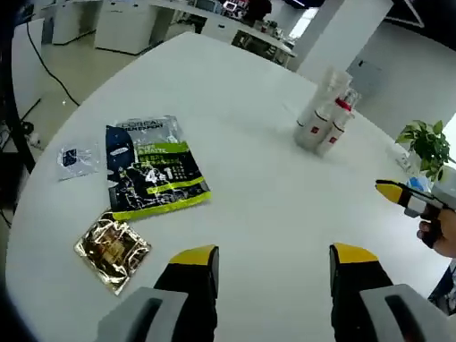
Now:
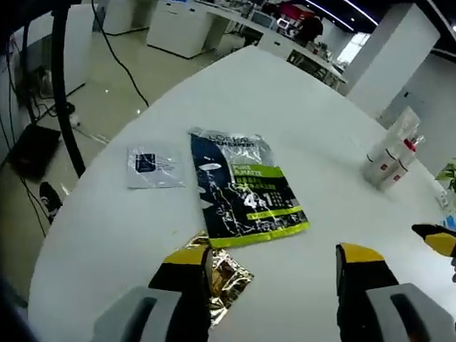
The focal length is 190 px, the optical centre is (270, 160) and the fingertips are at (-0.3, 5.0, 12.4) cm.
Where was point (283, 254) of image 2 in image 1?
[187, 224]
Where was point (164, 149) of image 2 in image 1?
[85, 143]
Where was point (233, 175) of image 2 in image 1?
[137, 156]
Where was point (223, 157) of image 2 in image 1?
[130, 140]
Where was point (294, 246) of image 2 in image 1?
[198, 216]
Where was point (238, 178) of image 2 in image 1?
[141, 158]
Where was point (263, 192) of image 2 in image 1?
[164, 166]
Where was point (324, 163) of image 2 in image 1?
[254, 135]
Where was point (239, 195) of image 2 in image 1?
[141, 172]
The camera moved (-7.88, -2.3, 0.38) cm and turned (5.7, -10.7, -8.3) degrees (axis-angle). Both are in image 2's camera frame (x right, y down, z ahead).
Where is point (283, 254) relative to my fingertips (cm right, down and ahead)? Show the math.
In image 1: (187, 224)
Lens distortion: too large to triangulate
Depth by eye ≈ 17.2 cm
Right of the camera ≈ 1.3 cm
Down from the camera ≈ 9.3 cm
Offset = (right, down, depth) - fingertips = (1.3, 9.3, 17.2) - (-0.3, 5.0, 12.4) = (1.6, 4.3, 4.8) cm
Between the fingers? no
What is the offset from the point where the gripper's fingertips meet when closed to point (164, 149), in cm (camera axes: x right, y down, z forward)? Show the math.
In image 1: (85, 143)
Lens distortion: too large to triangulate
Depth by eye ≈ 18.5 cm
Right of the camera ≈ -11.8 cm
Down from the camera ≈ -1.3 cm
Offset = (right, down, depth) - fingertips = (-11.8, -1.3, 18.5) - (-0.3, 5.0, 12.4) = (-11.5, -6.3, 6.1) cm
Between the fingers? no
